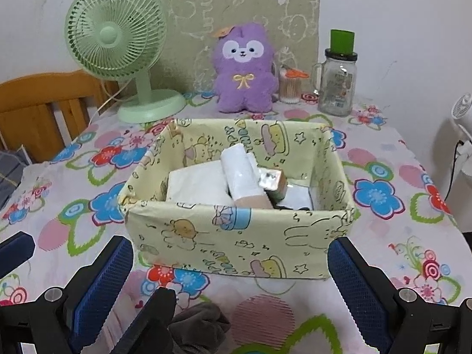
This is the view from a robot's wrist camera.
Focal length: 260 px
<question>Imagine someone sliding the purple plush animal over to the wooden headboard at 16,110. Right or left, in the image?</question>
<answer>left</answer>
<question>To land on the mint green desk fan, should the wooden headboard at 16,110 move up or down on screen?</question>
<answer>up</answer>
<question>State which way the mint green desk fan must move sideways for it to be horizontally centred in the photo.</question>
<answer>right</answer>
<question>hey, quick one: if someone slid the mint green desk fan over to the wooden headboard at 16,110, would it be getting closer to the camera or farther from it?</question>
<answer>farther</answer>
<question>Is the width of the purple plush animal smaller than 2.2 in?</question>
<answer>no</answer>
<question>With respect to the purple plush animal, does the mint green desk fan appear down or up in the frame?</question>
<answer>up</answer>
